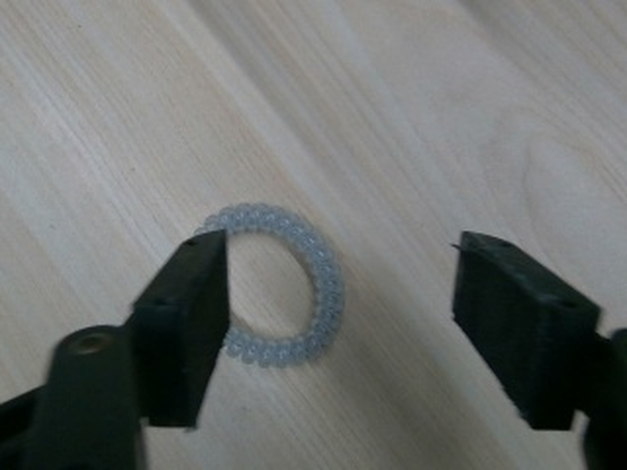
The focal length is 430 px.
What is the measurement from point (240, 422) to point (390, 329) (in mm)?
56

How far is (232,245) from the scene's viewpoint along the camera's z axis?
0.138 meters

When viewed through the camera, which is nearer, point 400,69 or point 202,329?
point 202,329

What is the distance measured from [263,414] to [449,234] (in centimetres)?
8.2

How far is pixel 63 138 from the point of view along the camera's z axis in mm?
142

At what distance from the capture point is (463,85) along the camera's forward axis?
0.139 meters

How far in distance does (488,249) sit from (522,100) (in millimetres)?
75

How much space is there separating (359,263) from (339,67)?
0.065m

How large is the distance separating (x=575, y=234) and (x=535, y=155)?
0.028m

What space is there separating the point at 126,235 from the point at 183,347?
0.083m

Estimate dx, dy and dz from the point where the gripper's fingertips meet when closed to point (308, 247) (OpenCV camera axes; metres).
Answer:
(-0.008, -0.004, 0.021)

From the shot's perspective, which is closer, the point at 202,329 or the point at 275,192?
the point at 202,329

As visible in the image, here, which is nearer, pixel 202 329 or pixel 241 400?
pixel 202 329

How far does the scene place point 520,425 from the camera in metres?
0.132

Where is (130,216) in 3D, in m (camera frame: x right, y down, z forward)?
(-0.061, -0.006, 0.140)

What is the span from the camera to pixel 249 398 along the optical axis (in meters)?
0.135

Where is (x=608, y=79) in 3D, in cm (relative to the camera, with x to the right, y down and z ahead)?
(9.4, -5.0, 13.7)

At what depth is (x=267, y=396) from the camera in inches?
5.30

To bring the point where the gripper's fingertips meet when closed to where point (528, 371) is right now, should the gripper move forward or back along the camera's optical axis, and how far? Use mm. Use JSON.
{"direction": "back", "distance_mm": 39}

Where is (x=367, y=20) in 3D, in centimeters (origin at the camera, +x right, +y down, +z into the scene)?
(1.8, -7.1, 14.1)

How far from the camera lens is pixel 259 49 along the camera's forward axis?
0.464 ft

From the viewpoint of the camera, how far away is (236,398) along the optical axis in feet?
0.443

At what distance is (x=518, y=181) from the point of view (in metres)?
0.137

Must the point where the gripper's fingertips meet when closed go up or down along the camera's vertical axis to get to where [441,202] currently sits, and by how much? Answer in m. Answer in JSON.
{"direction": "up", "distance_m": 0.019}

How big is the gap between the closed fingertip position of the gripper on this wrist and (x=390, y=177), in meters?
0.041
